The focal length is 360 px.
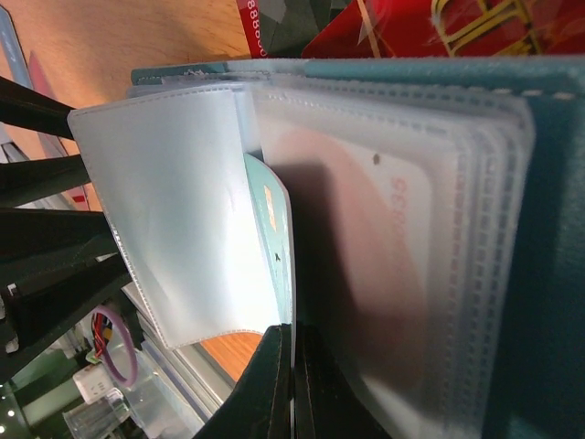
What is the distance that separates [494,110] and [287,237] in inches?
2.02

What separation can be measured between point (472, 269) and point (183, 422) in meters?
0.38

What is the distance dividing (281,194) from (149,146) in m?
0.05

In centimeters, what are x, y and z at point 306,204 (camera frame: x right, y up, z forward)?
(0.4, 0.3, 9.0)

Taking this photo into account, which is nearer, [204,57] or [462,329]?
[462,329]

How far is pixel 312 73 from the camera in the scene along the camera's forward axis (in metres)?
0.08

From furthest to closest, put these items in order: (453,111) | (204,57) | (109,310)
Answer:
(109,310) → (204,57) → (453,111)

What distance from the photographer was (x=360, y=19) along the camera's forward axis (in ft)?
0.22

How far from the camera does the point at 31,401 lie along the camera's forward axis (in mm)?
3179

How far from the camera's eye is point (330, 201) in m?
0.08

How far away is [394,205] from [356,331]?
3.9 cm

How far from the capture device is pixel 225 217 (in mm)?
121

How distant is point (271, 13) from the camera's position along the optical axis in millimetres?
84

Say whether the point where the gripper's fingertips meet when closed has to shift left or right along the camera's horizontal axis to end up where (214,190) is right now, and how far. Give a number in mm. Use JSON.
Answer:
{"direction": "left", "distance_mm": 25}

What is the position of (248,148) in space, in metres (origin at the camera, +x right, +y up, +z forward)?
(-0.012, 0.020, 0.107)

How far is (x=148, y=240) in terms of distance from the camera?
0.393 ft

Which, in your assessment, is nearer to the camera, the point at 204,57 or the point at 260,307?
the point at 204,57

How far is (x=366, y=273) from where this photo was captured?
0.08m

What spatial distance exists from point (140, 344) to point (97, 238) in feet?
0.93

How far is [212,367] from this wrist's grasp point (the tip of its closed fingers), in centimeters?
18.3

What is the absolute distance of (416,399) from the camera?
8.4cm

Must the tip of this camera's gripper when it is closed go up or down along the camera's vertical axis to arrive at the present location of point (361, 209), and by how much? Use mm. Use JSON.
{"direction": "up", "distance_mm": 35}

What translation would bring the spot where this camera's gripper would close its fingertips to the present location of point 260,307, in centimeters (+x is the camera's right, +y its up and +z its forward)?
(-1.1, 0.0, 3.7)

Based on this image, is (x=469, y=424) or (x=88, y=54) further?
(x=88, y=54)

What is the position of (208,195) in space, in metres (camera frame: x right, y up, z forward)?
(-0.026, 0.007, 0.117)

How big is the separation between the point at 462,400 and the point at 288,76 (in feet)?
0.26

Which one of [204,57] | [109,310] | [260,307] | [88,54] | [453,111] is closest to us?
[453,111]
